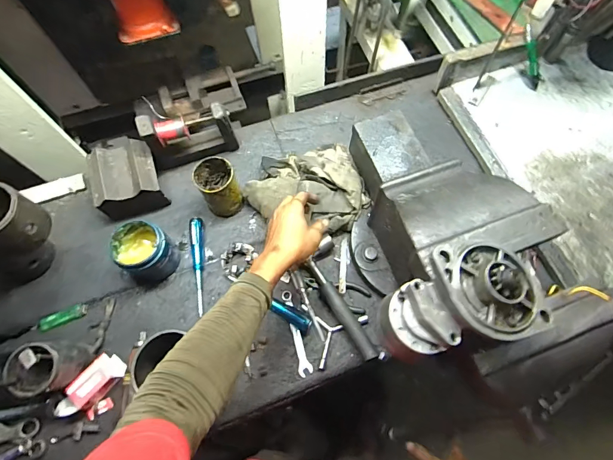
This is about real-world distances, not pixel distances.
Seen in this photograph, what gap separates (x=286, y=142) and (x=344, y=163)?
17.7 cm

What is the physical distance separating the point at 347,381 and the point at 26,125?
1.335 meters

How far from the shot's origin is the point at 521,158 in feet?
2.562

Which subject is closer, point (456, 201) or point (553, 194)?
point (456, 201)

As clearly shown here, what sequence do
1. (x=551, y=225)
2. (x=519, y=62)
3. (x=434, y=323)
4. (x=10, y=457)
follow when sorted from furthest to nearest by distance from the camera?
(x=519, y=62), (x=10, y=457), (x=551, y=225), (x=434, y=323)

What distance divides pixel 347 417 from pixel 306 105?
48.24 inches

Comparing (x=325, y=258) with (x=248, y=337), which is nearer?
(x=248, y=337)

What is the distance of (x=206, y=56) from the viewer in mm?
2115

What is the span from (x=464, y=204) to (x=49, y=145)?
910 millimetres

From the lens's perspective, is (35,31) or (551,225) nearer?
(551,225)

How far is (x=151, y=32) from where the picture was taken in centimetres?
79.4

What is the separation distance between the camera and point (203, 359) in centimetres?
41.8

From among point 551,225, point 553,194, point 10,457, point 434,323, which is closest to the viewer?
point 434,323

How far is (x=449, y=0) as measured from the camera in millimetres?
1126

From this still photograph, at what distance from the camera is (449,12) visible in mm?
1138

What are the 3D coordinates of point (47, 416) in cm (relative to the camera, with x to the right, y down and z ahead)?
(-43.9, 31.6, 63.2)

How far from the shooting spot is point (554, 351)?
40.1 cm

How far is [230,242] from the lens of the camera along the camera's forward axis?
2.442 feet

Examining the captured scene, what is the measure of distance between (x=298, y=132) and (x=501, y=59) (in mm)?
543

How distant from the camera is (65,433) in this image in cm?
63.2

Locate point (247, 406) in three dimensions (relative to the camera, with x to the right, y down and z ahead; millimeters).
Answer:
(-102, 310, 635)

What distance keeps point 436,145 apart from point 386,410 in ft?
3.422

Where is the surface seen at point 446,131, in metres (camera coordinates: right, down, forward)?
(0.347, -0.244, 0.859)
